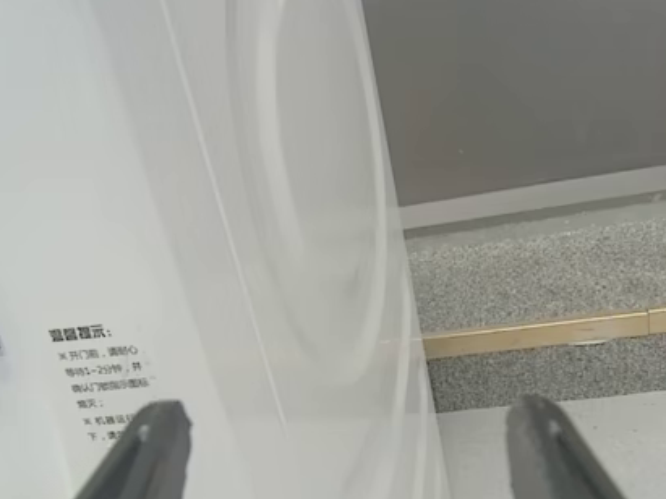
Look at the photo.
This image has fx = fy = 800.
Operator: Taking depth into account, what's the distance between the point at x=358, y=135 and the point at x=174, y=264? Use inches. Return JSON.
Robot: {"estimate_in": 12.4}
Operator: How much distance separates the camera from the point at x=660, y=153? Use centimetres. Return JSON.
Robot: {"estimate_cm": 114.7}
